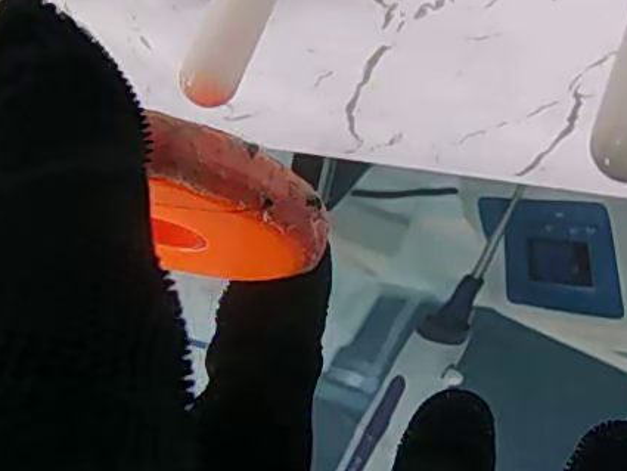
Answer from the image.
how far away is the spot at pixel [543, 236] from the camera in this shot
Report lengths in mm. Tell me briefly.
Looking through the camera, the spot at pixel [543, 236] is about 593 mm away.

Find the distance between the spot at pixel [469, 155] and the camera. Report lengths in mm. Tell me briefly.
The distance between the lens and the spot at pixel [469, 155] is 395 mm.

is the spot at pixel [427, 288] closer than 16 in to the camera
No

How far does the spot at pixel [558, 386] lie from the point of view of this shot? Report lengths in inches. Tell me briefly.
The spot at pixel [558, 386] appears at a camera distance of 20.7 in.

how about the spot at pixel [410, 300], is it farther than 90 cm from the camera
No

